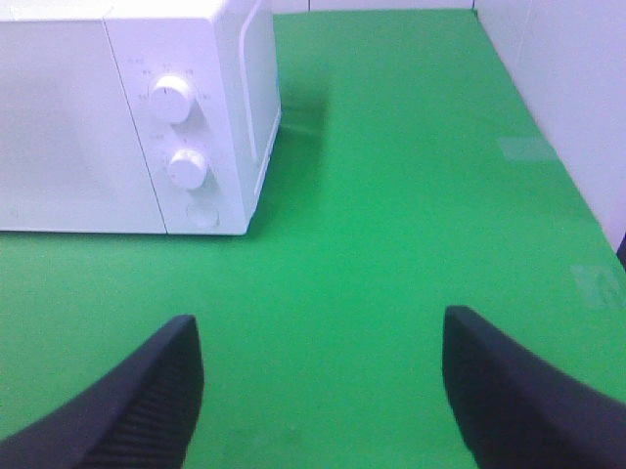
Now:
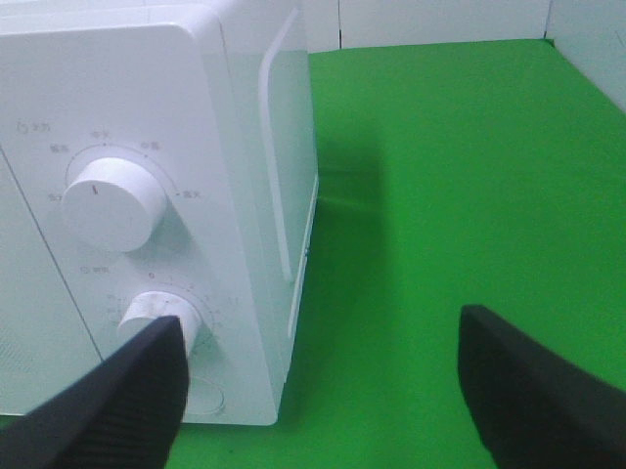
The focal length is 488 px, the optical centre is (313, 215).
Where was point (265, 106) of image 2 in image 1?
[242, 56]
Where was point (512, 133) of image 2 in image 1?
[423, 83]
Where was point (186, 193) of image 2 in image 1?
[204, 96]
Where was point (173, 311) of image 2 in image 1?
[195, 160]
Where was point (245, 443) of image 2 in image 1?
[230, 245]
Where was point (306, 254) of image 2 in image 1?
[268, 156]
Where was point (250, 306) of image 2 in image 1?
[234, 158]
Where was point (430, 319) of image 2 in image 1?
[342, 191]
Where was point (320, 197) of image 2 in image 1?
[281, 125]
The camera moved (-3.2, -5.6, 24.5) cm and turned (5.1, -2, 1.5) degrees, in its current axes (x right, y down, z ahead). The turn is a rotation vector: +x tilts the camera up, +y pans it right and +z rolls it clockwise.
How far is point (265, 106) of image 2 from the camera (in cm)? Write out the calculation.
Match in image 1: (242, 56)
Lens distortion: small
Corrected for the turn = (242, 56) rotated by (-5.1, 2, -1.5) degrees = (257, 105)
Disparity in x = 257 - 265 = -8 px, too small to triangulate
Depth ≈ 25.6 cm
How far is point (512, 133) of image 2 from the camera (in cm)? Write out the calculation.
Match in image 1: (423, 83)
Lens distortion: small
Corrected for the turn = (423, 83) rotated by (-5.1, 2, -1.5) degrees = (436, 125)
Disparity in x = 436 - 512 = -76 px
Pixels from centre = 436 - 313 = 123 px
Depth = (focal length × move right - pixels from centre × move ahead) / disparity = (488 × (-3.2) - 123 × 24.5) / (-76) = (-1561.6 - 3013.5) / (-76) = -4575.1 / (-76) = 60.2 cm
